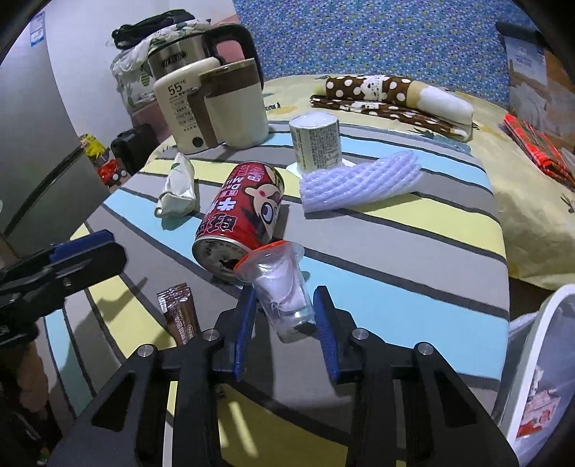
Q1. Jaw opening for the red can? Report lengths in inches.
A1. 1.9 inches

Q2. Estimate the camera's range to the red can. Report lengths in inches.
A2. 5.2 inches

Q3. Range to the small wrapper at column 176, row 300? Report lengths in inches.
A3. 5.7 inches

